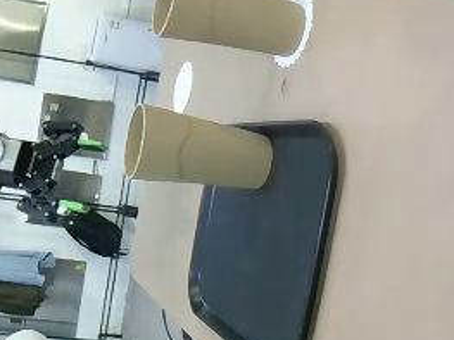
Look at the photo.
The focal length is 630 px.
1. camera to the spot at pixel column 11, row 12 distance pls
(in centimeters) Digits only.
411
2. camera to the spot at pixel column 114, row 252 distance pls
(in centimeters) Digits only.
403
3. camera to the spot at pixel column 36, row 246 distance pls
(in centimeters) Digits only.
405
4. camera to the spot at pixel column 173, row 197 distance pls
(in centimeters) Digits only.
107
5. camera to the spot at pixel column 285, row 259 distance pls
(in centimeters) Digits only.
66
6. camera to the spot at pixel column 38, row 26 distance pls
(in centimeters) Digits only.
418
